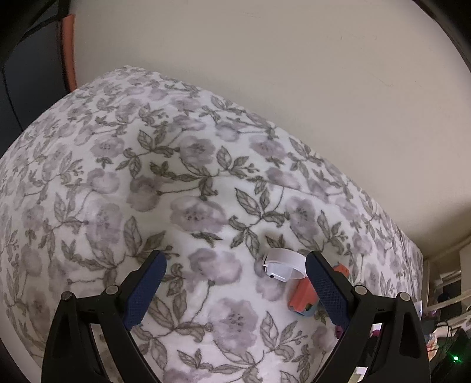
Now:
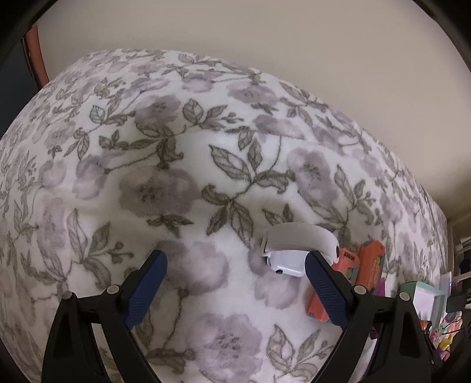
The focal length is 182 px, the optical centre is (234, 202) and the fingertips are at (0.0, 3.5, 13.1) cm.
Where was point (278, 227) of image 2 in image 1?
[274, 249]
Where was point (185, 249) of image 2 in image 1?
[216, 255]
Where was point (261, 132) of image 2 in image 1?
[271, 182]
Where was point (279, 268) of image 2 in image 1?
[272, 274]
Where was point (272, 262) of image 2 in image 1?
[268, 270]
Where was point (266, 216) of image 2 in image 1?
[267, 241]
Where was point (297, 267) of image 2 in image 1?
[283, 275]
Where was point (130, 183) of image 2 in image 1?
[179, 206]
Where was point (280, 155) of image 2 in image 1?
[281, 201]
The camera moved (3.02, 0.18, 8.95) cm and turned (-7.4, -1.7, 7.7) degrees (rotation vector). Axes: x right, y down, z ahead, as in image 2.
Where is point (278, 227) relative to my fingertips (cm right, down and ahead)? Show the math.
Same point in image 1: (274, 249)
Lens distortion: small
With the camera's turn undone = (274, 249) rotated by (7.4, 1.7, -7.7) degrees = (283, 219)
Disparity in y = 219 - 227 = -8 px, too small to triangulate
Depth ≈ 13.0 cm
Right of the camera = (x - centre x) * depth / focal length = (278 - 234) * 13.0 / 182 = 3.1 cm
Down from the camera = (y - centre y) * depth / focal length = (227 - 202) * 13.0 / 182 = 1.8 cm
Offset = (right, down, depth) - fingertips = (3.1, 1.8, 13.0) - (0.0, 3.5, 13.1) = (3.1, -1.7, -0.1) cm
Between the fingers? maybe
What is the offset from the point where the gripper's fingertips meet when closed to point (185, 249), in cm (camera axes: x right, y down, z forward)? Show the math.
Same point in image 1: (216, 255)
Lens distortion: small
With the camera's turn undone = (216, 255) rotated by (7.4, 1.7, -7.7) degrees = (227, 232)
Disparity in x = 227 - 185 = 42 px
Pixels from centre = 227 - 234 = -7 px
Depth = (focal length * move right - pixels from centre * move ahead) / disparity = (182 * 3.02 - (-7) * 8.95) / 42 = (549.64 - (-62.65)) / 42 = 612.29 / 42 = 14.6 cm
Right of the camera ≈ -4.2 cm
Down from the camera ≈ 4.0 cm
Offset = (right, down, depth) - fingertips = (-4.2, 4.0, 14.6) - (0.0, 3.5, 13.1) = (-4.2, 0.5, 1.5) cm
Between the fingers? maybe
